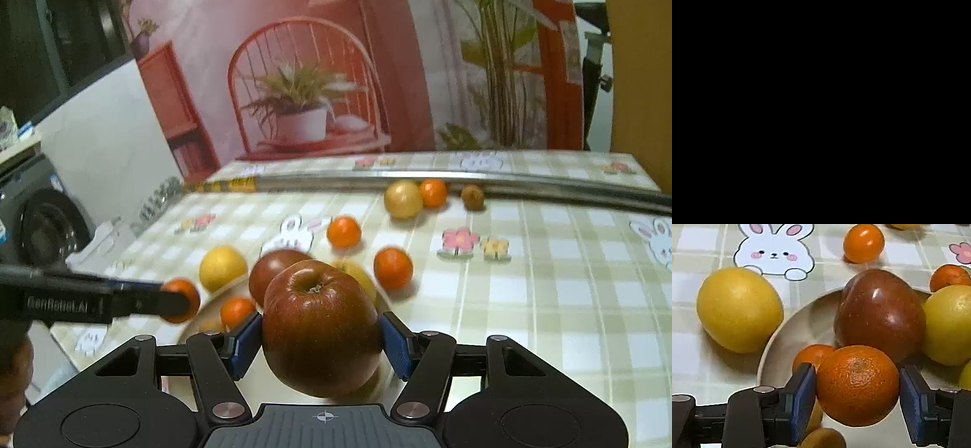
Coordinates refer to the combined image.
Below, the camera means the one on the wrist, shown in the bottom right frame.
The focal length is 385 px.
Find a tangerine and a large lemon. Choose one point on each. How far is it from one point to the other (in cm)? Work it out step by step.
Tangerine: pixel (856, 385), depth ≈ 13.8 cm
Large lemon: pixel (739, 309), depth ≈ 22.2 cm
Offset across the image ≈ 7.3 cm
Depth offset = 22.2 - 13.8 = 8.4 cm
Distance = sqrt(offset across the image^2 + depth offset^2) = sqrt(7.3^2 + 8.4^2) = 11.1 cm
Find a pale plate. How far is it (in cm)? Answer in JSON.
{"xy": [807, 329], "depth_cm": 25.8}
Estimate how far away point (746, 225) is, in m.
0.349
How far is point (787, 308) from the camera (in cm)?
28.9
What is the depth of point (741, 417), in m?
0.088
